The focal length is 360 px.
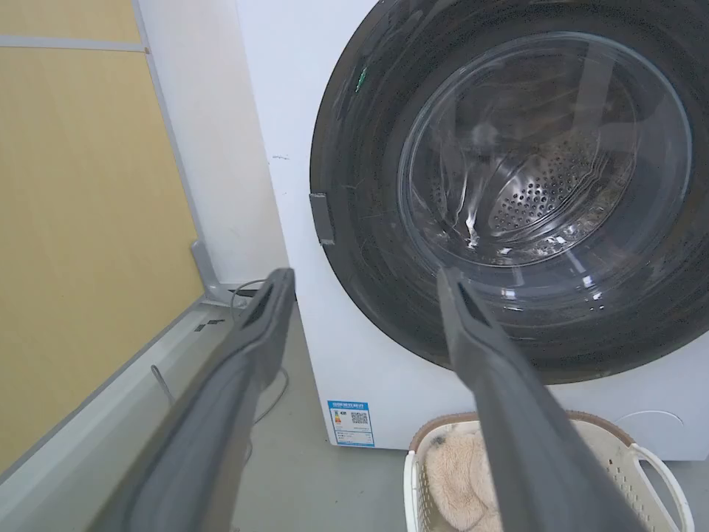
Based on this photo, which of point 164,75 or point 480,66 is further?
point 164,75

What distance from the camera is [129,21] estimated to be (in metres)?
0.845

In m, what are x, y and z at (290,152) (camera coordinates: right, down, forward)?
(-0.074, -0.131, 0.418)

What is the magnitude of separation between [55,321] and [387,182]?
74.3 centimetres

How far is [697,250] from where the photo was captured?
34.9 centimetres

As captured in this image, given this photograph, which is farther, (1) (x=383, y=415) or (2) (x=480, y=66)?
(1) (x=383, y=415)

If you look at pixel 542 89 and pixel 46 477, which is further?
pixel 46 477

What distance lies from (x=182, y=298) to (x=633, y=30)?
1.135m

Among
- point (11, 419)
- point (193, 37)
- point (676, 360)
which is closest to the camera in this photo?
point (676, 360)

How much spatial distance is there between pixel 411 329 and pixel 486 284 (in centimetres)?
11.6

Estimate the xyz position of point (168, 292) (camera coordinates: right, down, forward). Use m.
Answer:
(-0.517, 0.073, 1.034)

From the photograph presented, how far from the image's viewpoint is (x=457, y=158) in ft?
1.382

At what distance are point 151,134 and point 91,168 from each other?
0.199m

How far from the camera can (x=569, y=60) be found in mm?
336

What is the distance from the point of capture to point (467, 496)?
0.460 metres

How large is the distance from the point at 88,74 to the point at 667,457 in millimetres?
1293

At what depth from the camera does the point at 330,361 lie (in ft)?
1.836

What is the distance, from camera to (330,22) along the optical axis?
350mm

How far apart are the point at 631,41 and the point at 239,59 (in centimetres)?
84.1

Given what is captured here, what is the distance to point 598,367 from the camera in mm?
423

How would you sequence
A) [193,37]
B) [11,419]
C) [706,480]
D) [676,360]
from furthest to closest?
[193,37], [11,419], [706,480], [676,360]

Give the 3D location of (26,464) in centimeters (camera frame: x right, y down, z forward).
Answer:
(-62.1, 37.6, 68.8)

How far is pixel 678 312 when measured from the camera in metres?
0.374
